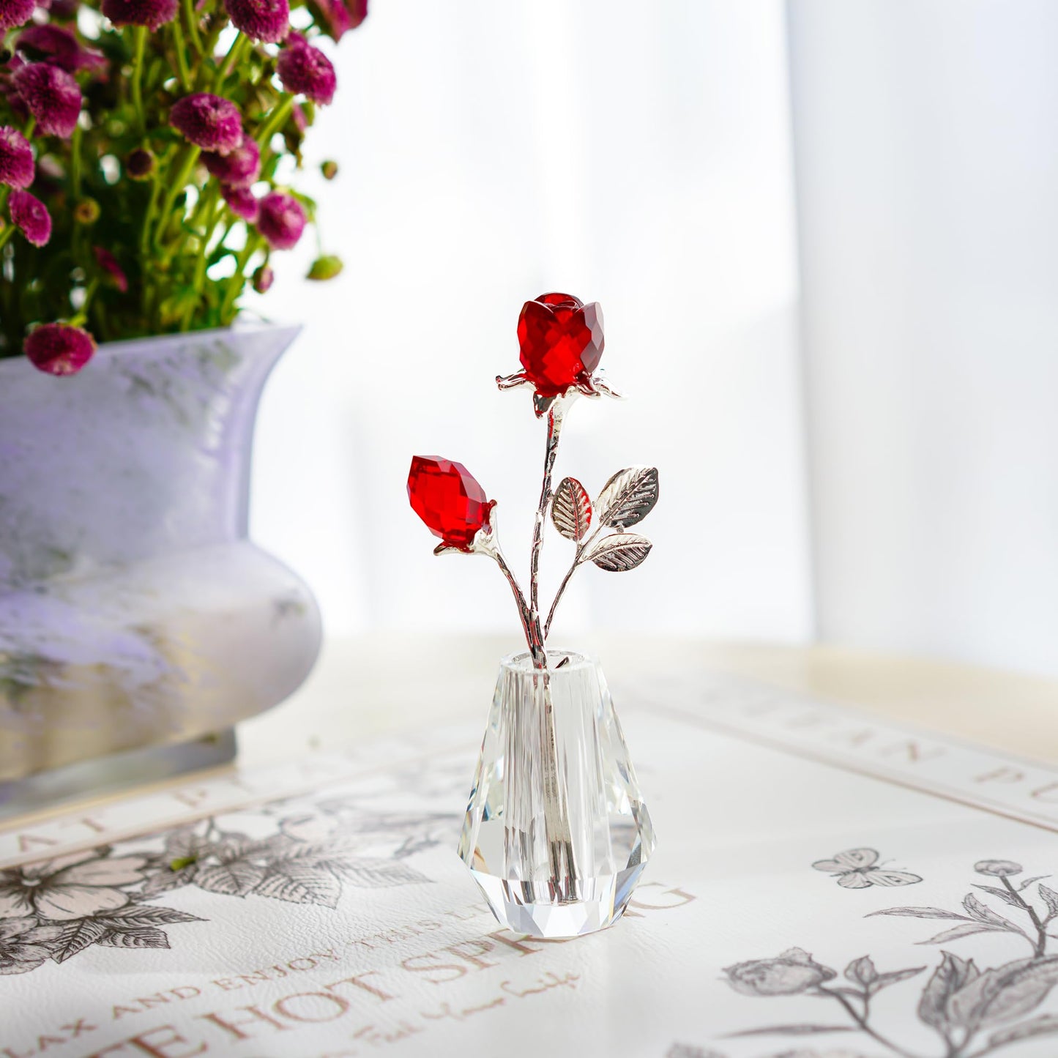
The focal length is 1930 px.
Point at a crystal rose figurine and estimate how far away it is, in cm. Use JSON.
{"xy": [550, 701], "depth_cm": 45.2}
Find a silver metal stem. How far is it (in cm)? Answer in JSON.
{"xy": [539, 529], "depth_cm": 46.3}
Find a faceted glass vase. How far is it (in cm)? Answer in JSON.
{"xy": [554, 803], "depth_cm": 45.0}
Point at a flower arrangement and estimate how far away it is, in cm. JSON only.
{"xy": [570, 503], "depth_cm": 45.3}
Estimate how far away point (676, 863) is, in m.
0.51
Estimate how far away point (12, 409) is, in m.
0.56
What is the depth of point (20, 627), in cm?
56.1
